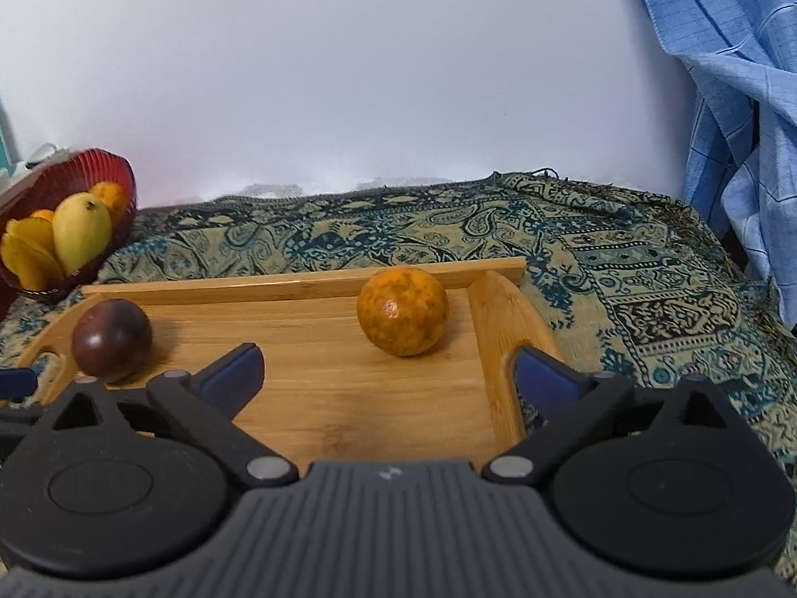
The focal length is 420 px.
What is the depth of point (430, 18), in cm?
45.5
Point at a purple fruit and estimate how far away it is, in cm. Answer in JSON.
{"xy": [112, 340], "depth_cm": 22.0}
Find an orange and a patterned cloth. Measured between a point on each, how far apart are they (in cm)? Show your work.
Orange: pixel (402, 311), depth ≈ 21.9 cm
Patterned cloth: pixel (648, 294), depth ≈ 27.7 cm
Difference across the image ≈ 19.2 cm
Depth difference = 27.7 - 21.9 = 5.8 cm
Straight-line distance = √(difference across the image² + depth difference²) = √(19.2² + 5.8²) = 20.1 cm
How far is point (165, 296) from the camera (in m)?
0.30
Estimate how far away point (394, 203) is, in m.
0.46
